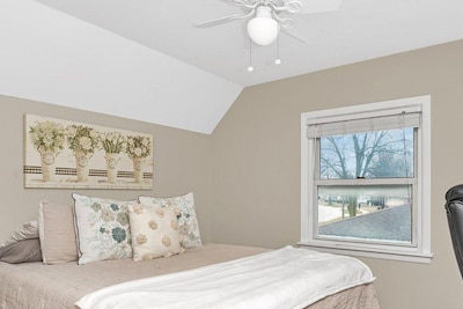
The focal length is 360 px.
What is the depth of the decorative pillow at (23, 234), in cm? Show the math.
Edges: (2, 244), (39, 236)
Physical size ≈ 26.1 cm
Size in pixels = √((39 - 2)² + (244 - 236)²) = 38 px
Distance from the camera = focal length · physical size / size in pixels = 360 · 26.1 / 38 = 247.3 cm
